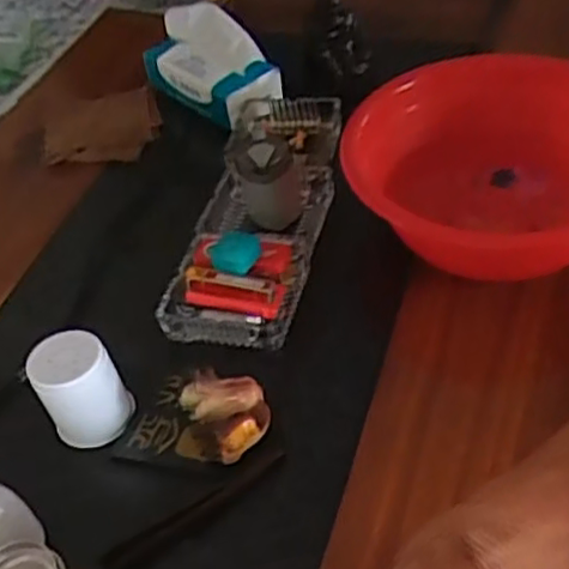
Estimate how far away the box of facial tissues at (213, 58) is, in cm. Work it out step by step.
Opposite edges: (164, 20), (283, 95)
True span: about 17.7 cm
Apparent span = sqrt((283 - 164)^2 + (95 - 20)^2) = 141 px
Focal length: about 770 px
Depth = focal length * true span / apparent span = 770 * 17.7 / 141 = 96.7 cm
